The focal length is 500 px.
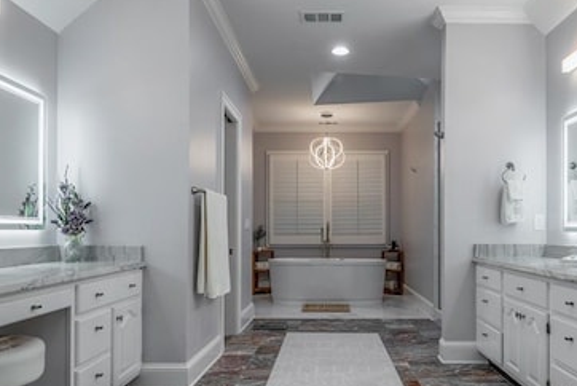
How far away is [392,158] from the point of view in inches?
327

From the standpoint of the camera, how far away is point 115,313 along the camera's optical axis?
9.12 ft

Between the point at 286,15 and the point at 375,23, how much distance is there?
2.31 feet

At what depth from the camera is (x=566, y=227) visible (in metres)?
3.36

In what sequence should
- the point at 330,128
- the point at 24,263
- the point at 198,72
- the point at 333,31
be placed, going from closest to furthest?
the point at 24,263, the point at 198,72, the point at 333,31, the point at 330,128

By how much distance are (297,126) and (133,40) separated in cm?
496

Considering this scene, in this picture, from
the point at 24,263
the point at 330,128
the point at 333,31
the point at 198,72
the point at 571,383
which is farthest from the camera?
the point at 330,128

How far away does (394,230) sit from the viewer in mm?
8209

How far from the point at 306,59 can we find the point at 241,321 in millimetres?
2616

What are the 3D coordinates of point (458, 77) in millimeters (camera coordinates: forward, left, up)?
(3744, -1292, 869)

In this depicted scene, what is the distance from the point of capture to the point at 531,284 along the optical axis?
2700 mm

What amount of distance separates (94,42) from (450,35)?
2485 mm

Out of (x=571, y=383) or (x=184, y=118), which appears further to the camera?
(x=184, y=118)

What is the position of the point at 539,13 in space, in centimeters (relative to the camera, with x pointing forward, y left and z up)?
(358, -184, 130)

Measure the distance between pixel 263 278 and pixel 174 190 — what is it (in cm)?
517

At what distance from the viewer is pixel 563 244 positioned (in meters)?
3.39

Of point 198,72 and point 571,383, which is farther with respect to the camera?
point 198,72

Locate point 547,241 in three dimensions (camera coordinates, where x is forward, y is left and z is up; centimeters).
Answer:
(360, -196, -37)

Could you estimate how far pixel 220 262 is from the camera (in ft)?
11.7

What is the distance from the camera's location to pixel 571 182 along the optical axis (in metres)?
3.32

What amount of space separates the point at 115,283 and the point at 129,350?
0.44m

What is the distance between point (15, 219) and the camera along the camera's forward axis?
292 cm

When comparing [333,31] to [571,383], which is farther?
[333,31]
